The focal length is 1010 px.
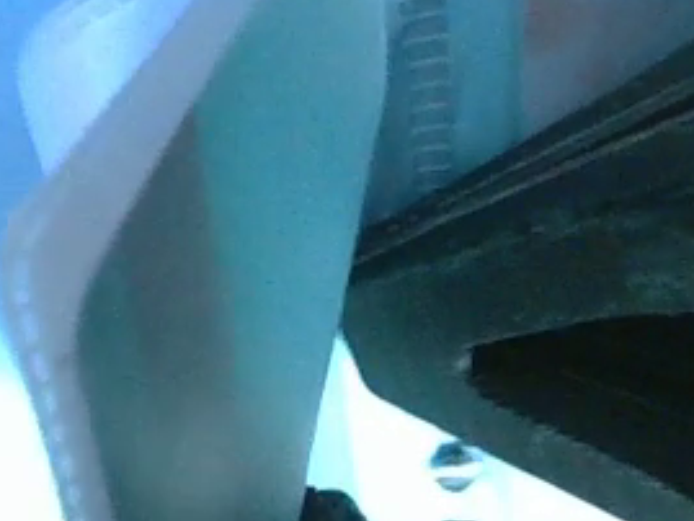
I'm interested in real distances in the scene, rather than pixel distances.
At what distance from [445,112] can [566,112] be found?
0.012 m

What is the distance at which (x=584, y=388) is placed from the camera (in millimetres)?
99

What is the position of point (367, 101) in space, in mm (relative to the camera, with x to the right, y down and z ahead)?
(2, -15, 92)

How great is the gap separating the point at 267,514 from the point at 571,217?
0.032 meters

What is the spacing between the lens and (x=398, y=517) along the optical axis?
0.135m

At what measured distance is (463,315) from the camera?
0.091m

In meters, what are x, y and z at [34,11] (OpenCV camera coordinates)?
(-0.027, -0.022, 0.084)

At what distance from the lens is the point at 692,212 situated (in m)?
0.068

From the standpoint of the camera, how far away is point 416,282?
3.64 inches

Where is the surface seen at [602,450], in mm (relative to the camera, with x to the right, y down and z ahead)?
(22, 16, 93)

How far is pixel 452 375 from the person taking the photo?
98mm

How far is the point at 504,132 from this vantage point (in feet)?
0.330

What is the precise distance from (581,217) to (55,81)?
4.7 cm

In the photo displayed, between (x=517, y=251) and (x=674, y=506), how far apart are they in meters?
0.027

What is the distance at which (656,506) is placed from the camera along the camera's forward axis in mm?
92

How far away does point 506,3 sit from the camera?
0.307 feet
